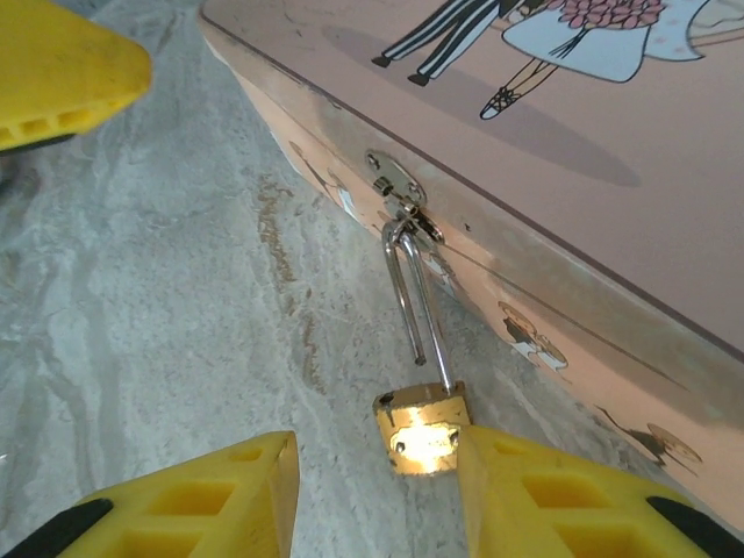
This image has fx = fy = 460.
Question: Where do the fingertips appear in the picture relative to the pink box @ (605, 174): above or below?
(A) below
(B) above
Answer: (A)

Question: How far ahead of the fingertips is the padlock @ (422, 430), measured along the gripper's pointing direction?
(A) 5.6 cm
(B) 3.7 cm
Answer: (B)

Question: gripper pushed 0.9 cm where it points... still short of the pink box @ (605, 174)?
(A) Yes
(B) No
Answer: (A)

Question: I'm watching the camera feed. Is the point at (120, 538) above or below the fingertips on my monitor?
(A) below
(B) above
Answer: (A)

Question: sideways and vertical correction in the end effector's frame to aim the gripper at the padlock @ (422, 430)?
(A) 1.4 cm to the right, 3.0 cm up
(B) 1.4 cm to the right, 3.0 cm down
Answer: (B)

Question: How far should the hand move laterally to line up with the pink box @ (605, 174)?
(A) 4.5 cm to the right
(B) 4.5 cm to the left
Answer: (A)

